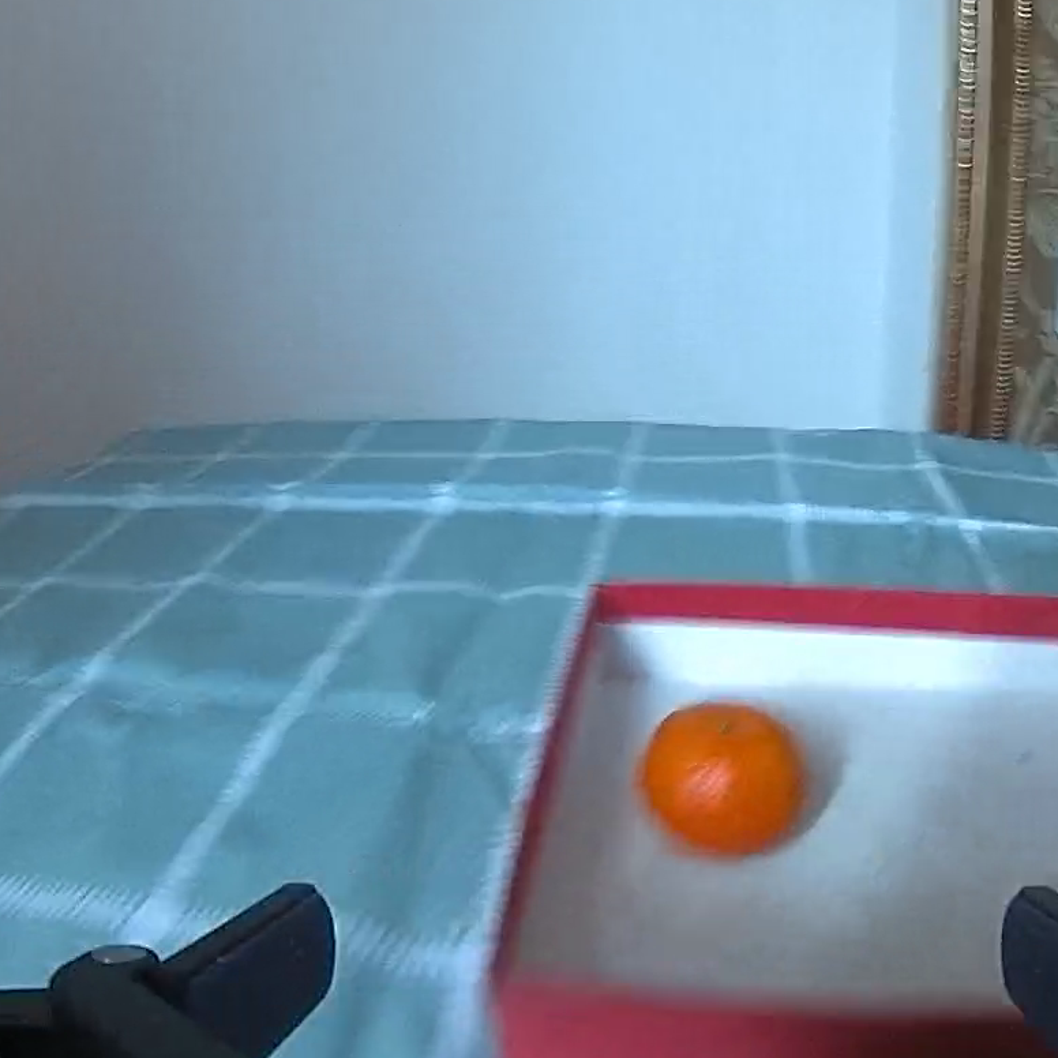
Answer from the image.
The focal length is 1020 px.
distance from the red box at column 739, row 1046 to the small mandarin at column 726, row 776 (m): 0.08
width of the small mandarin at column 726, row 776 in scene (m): 0.05
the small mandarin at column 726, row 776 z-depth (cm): 25
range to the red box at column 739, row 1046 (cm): 18
